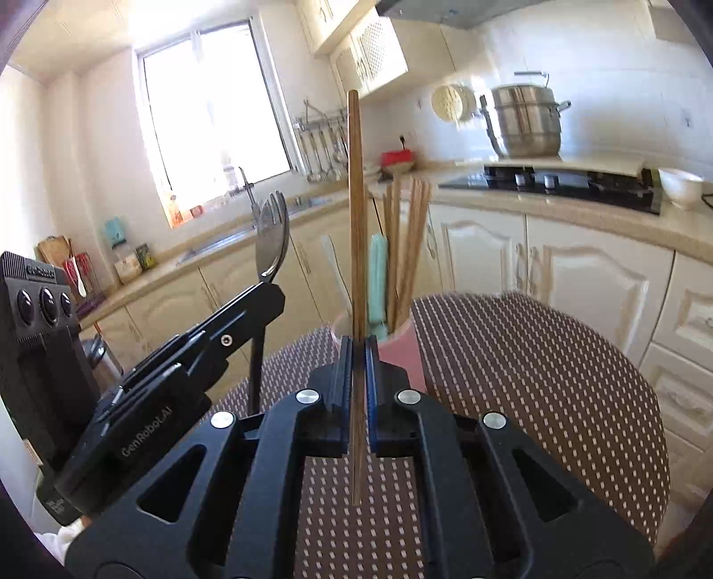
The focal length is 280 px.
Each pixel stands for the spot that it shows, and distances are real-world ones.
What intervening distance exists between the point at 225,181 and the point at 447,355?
163.3 cm

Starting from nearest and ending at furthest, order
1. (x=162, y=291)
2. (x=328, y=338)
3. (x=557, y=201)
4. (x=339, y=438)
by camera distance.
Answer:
1. (x=339, y=438)
2. (x=328, y=338)
3. (x=557, y=201)
4. (x=162, y=291)

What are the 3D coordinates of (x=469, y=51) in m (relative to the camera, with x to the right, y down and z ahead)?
(0.542, -1.088, 0.915)

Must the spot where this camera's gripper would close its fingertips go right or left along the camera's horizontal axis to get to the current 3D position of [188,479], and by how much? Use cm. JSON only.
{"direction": "left", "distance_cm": 4.5}

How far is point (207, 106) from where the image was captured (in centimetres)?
133.8

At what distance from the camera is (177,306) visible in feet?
3.335

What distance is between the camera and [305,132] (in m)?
1.566

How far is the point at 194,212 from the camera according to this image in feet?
4.724

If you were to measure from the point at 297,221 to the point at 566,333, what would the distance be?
1074 mm

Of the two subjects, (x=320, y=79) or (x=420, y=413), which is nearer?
(x=420, y=413)

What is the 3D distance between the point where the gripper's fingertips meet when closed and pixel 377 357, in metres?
0.029

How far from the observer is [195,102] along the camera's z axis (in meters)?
1.297

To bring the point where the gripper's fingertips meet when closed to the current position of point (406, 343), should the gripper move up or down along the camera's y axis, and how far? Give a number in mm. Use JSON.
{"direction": "down", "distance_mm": 26}

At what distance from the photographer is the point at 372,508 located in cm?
17.7

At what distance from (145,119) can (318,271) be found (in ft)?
5.049

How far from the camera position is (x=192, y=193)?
1.462 m

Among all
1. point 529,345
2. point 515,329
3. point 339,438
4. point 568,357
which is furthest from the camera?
point 515,329

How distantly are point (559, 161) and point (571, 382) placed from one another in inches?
26.79

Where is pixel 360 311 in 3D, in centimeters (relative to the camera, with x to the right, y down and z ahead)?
(0.1, 1.7, 12.9)

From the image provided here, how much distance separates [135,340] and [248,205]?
101.1 cm

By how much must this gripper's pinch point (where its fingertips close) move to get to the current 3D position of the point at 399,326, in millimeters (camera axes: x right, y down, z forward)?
(39, 11, 131)

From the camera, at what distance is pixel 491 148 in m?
1.158

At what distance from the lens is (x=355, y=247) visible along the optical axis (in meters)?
0.141

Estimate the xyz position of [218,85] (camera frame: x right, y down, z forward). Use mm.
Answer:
(-918, -1265, 1321)

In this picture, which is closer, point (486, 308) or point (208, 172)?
point (486, 308)

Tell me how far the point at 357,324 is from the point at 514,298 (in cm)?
36.7

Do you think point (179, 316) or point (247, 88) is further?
point (247, 88)
